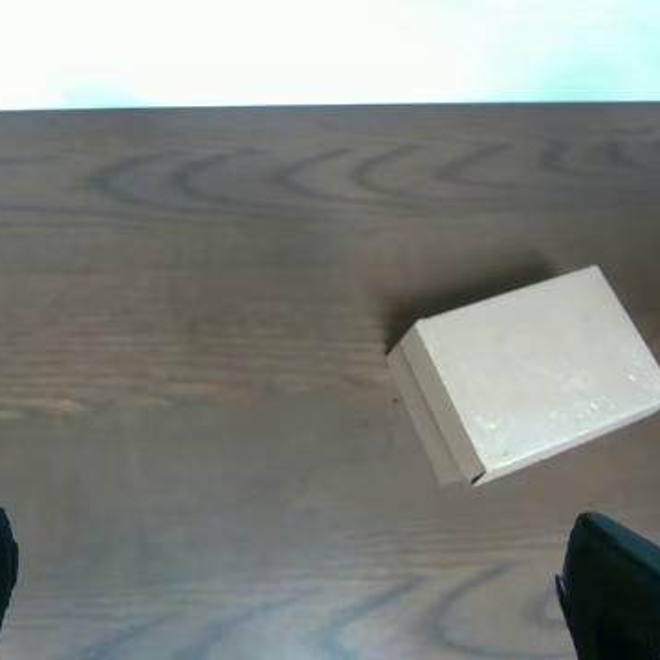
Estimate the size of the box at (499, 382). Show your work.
Actual size ≈ 21.6 cm
Opposite edges: (411, 419), (633, 327)
Size in the image = √((633 − 411)² + (419 − 327)²) = 240 px
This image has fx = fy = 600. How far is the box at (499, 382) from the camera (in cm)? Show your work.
Depth = focal length × actual size / size in the image = 600 × 21.6 / 240 = 54.0 cm
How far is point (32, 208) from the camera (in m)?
0.633
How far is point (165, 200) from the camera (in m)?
0.655
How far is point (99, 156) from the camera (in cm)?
66.7
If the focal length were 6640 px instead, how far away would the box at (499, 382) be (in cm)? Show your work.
Depth = focal length × actual size / size in the image = 6640 × 21.6 / 240 = 597.6 cm
